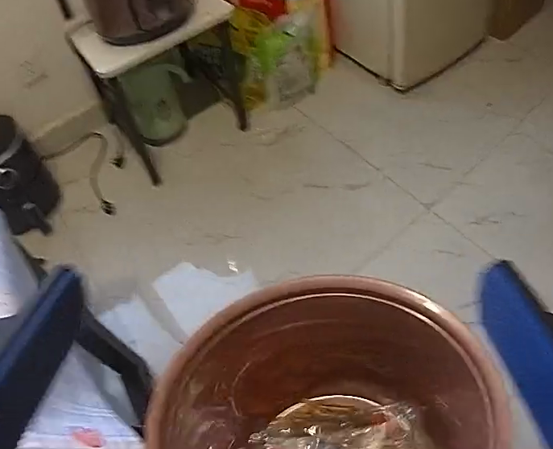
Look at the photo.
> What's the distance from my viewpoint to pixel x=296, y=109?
From where the picture was taken, pixel x=296, y=109 is about 1.55 m away.
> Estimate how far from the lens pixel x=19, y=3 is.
Pixel x=19, y=3 sits 1.19 m from the camera.
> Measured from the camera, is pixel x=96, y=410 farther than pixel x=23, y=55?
no
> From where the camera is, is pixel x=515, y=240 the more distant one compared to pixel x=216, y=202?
no
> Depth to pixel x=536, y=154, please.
The camera sees pixel x=536, y=154 at a depth of 1.30 m.
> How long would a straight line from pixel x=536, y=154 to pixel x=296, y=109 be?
The distance of pixel x=536, y=154 from pixel x=296, y=109 is about 0.76 m.
